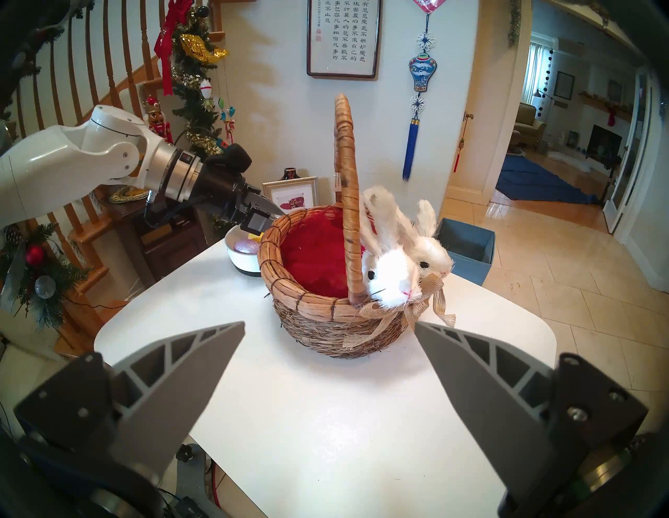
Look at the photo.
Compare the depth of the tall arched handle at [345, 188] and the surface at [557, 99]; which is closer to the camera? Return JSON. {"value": "tall arched handle at [345, 188]"}
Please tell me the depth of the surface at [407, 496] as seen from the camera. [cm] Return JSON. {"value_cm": 20.3}
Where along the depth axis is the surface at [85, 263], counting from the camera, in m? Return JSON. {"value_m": 1.014}
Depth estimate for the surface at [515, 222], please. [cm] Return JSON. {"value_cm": 226.2}
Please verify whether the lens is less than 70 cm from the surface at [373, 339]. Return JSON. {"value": true}
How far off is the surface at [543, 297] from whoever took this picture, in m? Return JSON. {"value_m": 1.462}
